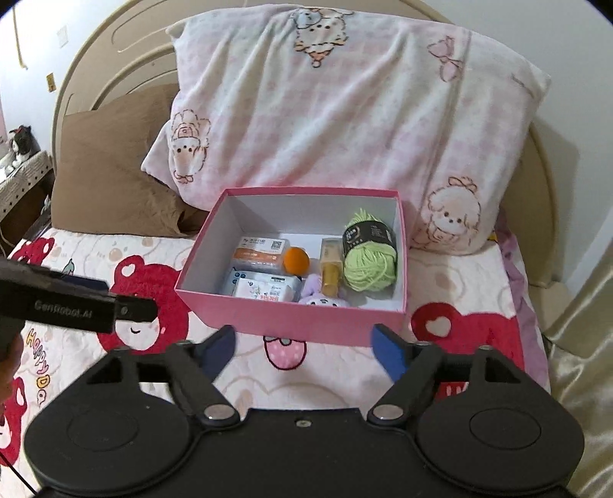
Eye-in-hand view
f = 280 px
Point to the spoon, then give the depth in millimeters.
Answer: No spoon visible
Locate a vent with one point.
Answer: Can't see any vent
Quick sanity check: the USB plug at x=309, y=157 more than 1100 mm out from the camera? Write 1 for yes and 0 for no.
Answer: USB plug not visible
Depth estimate for the headboard at x=100, y=69, please. Measure in millimeters. Roughly is fine.
Answer: 493 mm
